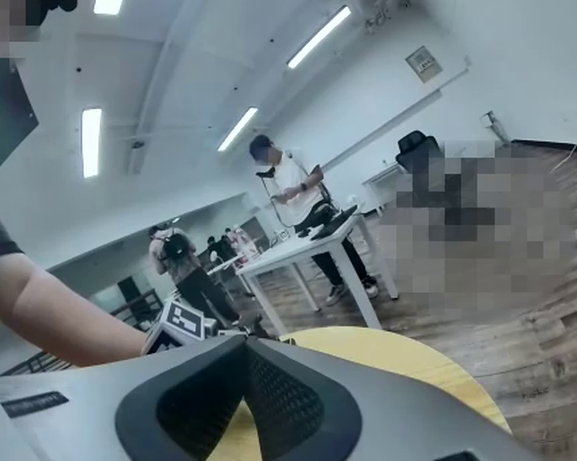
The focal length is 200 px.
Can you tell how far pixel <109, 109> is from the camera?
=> Seen from the camera, pixel <109, 109> lies at a depth of 211 centimetres.
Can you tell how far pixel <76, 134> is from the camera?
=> Seen from the camera, pixel <76, 134> lies at a depth of 196 centimetres.
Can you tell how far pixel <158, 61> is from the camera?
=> Seen from the camera, pixel <158, 61> lies at a depth of 186 centimetres.
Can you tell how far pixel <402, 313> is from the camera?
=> Seen from the camera, pixel <402, 313> lies at a depth of 137 centimetres.
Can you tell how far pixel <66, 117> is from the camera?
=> Seen from the camera, pixel <66, 117> lies at a depth of 162 centimetres.
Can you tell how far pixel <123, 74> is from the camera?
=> Seen from the camera, pixel <123, 74> lies at a depth of 181 centimetres.
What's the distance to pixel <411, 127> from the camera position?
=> The range from the camera to pixel <411, 127> is 361 centimetres.
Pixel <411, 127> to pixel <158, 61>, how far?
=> A straight line from pixel <411, 127> to pixel <158, 61> would be 443 centimetres long.
